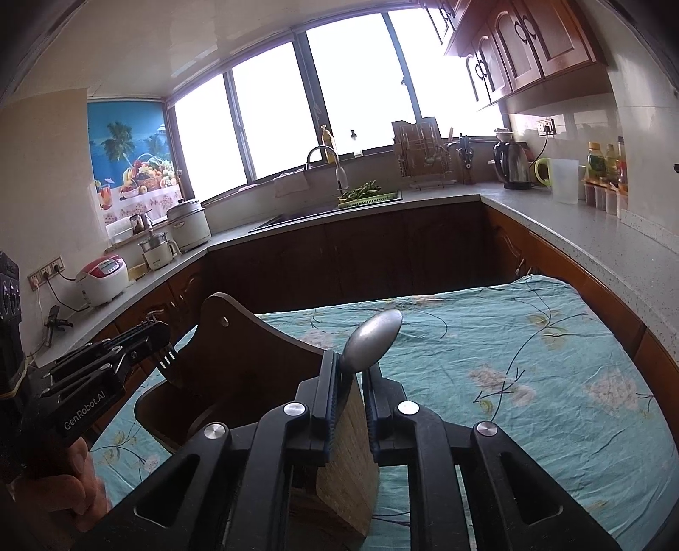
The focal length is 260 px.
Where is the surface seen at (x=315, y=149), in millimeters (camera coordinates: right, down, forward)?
(-178, -856, 1414)

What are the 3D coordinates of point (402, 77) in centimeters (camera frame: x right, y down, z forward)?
(40.0, -146.9, 132.0)

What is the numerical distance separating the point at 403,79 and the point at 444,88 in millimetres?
289

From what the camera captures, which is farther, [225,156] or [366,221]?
[225,156]

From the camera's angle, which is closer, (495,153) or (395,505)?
(395,505)

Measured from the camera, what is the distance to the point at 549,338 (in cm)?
26.2

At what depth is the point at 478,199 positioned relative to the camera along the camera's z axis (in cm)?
95.8

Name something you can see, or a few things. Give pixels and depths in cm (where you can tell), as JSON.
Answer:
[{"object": "cloth-covered table", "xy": [509, 360], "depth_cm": 25.9}, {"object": "metal spoon", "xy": [373, 341], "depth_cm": 10.1}, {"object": "grey counter", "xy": [594, 250]}]

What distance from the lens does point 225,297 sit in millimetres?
138

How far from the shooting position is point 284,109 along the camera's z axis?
156.7 cm

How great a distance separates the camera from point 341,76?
54.63 inches

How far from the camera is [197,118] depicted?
163.8cm

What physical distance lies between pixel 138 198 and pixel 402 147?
1.880 meters

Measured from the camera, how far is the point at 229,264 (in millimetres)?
1353

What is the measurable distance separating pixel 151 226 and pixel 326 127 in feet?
4.518

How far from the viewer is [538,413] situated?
18.4 cm

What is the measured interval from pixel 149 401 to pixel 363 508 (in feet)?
0.544

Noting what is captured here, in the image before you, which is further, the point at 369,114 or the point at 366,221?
the point at 369,114
